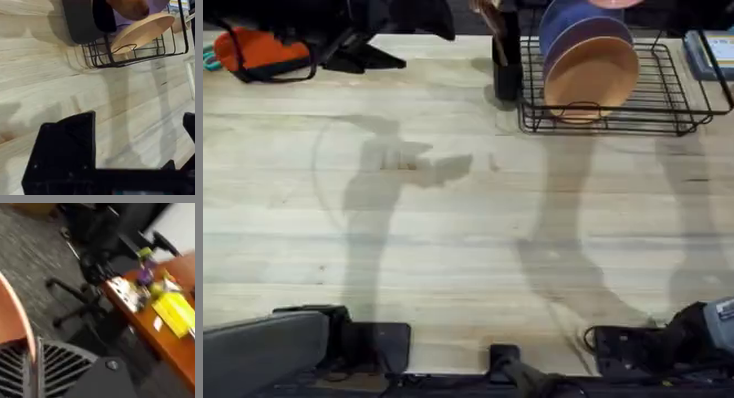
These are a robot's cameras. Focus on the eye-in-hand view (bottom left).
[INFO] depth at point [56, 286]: 2.645 m
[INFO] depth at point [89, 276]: 2.228 m
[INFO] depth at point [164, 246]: 2.377 m
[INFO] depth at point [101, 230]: 3.075 m
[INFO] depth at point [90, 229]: 3.218 m
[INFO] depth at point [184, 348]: 1.441 m
